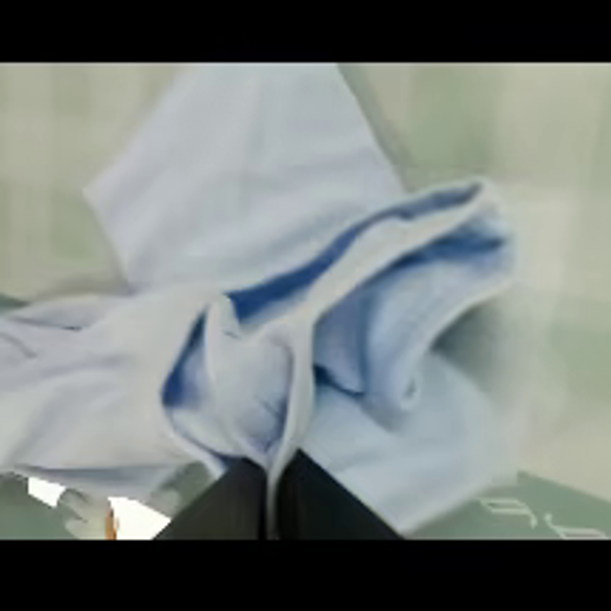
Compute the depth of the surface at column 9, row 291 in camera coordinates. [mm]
around 446 millimetres

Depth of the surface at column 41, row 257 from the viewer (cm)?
around 42.7 centimetres

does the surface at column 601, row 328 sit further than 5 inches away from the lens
yes

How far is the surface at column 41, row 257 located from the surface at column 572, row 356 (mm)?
around 328 millimetres

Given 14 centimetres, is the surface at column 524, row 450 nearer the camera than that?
no

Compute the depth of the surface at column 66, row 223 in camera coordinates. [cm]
around 41.1 centimetres

